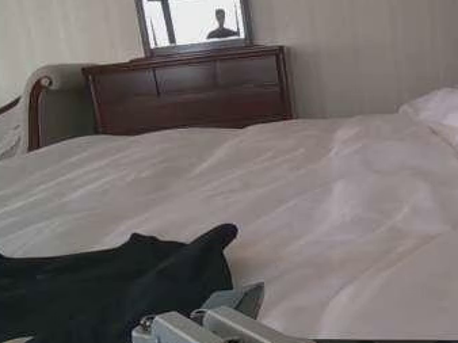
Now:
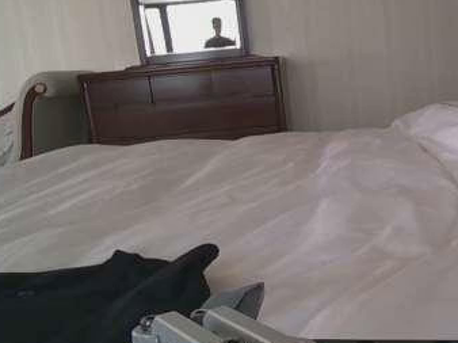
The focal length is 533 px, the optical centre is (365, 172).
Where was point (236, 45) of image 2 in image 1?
[239, 35]
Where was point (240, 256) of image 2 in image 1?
[259, 237]
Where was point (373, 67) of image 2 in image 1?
[377, 55]
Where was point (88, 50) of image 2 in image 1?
[92, 43]
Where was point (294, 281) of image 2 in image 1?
[314, 260]
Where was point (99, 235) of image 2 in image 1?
[113, 220]
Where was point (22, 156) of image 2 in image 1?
[30, 148]
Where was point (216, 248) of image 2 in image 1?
[235, 228]
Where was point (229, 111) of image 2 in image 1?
[234, 102]
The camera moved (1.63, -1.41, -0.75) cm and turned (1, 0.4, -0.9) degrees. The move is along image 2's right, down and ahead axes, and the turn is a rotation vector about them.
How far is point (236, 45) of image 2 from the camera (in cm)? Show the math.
Same point in image 1: (239, 35)
Lens distortion: small
Corrected for the turn = (239, 35) rotated by (-1, -0.4, 0.9) degrees = (238, 43)
Parallax in x = 238 - 236 = 2 px, too small to triangulate
Depth ≈ 351.0 cm
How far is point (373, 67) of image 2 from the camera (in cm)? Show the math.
Same point in image 1: (377, 55)
Lens distortion: small
Corrected for the turn = (377, 55) rotated by (-1, -0.4, 0.9) degrees = (375, 65)
Parallax in x = 375 - 373 = 2 px, too small to triangulate
Depth ≈ 364.2 cm
